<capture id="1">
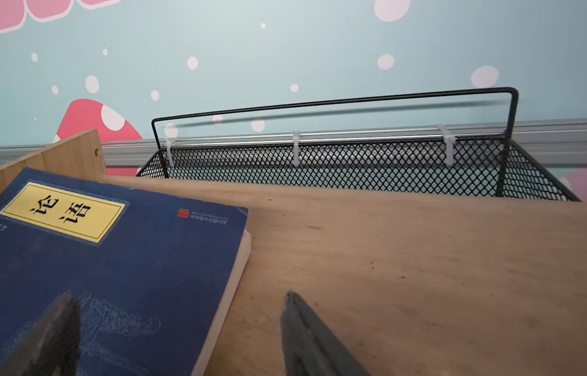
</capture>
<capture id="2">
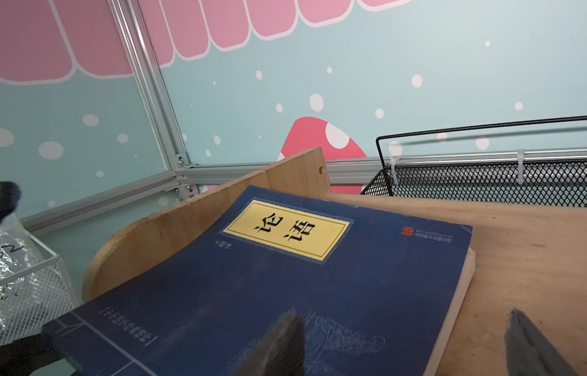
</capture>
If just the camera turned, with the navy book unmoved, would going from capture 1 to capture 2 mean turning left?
yes

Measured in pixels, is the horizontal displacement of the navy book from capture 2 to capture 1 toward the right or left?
left

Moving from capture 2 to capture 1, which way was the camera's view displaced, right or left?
right

